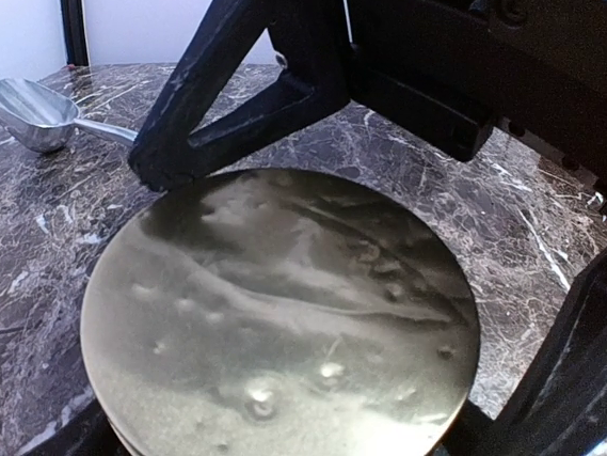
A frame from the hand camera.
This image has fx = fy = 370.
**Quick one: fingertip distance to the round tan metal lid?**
From the fingertips, the distance to the round tan metal lid comes to 42 mm.

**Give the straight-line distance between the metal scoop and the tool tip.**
The gap between the jaw tips and the metal scoop is about 285 mm.

